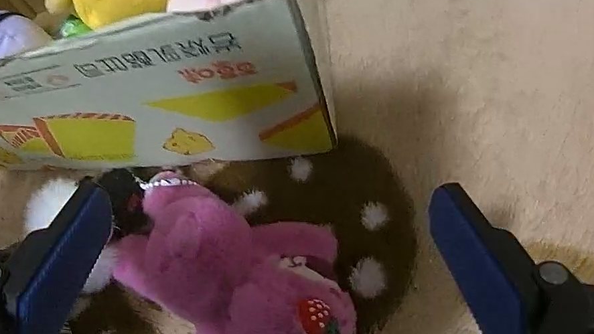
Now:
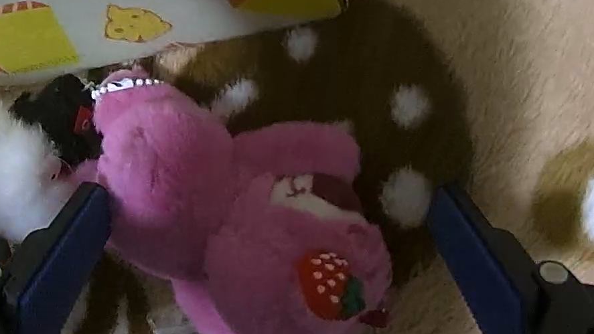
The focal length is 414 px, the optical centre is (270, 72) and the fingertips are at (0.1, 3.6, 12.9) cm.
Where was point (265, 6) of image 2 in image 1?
[282, 142]
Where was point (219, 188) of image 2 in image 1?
[244, 257]
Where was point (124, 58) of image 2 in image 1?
[167, 163]
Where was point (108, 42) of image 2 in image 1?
[162, 151]
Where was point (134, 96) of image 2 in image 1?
[182, 191]
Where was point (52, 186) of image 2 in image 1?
[106, 248]
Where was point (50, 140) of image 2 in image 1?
[112, 215]
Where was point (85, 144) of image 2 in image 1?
[133, 221]
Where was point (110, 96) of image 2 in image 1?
[162, 188]
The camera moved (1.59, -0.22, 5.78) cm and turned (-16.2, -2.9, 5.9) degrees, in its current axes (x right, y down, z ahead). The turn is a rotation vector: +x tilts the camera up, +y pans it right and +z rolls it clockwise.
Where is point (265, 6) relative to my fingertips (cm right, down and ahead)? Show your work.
In image 1: (282, 142)
Lens distortion: small
Without the rotation = (282, 142) rotated by (16.2, 2.9, -5.9) degrees = (304, 22)
Disparity in x = 304 - 265 = 39 px
Pixels from centre = 304 - 270 = 34 px
Depth = (focal length · move right - pixels from centre · move ahead) / disparity = (414 · 1.59 - 34 · 5.78) / 39 = (658.26 - 196.52) / 39 = 461.74 / 39 = 11.8 cm
Right of the camera = (x - centre x) · depth / focal length = (265 - 270) · 11.8 / 414 = -0.1 cm
Down from the camera = (y - centre y) · depth / focal length = (6 - 72) · 11.8 / 414 = -1.9 cm
From the fingertips = (right, down, depth) - fingertips = (-0.1, -1.9, 11.8) - (0.1, 3.6, 12.9) = (-0.2, -5.5, -1.1) cm
Is that point where the fingertips would close? no
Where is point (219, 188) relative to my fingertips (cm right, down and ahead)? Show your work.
In image 1: (244, 257)
Lens distortion: large, but it has little effect on this depth
Without the rotation = (244, 257) rotated by (16.2, 2.9, -5.9) degrees = (278, 130)
Disparity in x = 278 - 219 = 59 px
Pixels from centre = 278 - 270 = 8 px
Depth = (focal length · move right - pixels from centre · move ahead) / disparity = (414 · 1.59 - 8 · 5.78) / 59 = (658.26 - 46.24) / 59 = 612.02 / 59 = 10.4 cm
Right of the camera = (x - centre x) · depth / focal length = (219 - 270) · 10.4 / 414 = -1.3 cm
Down from the camera = (y - centre y) · depth / focal length = (188 - 72) · 10.4 / 414 = 2.9 cm
From the fingertips = (right, down, depth) - fingertips = (-1.3, 2.9, 10.4) - (0.1, 3.6, 12.9) = (-1.4, -0.7, -2.5) cm
Is that point where the fingertips would close? maybe
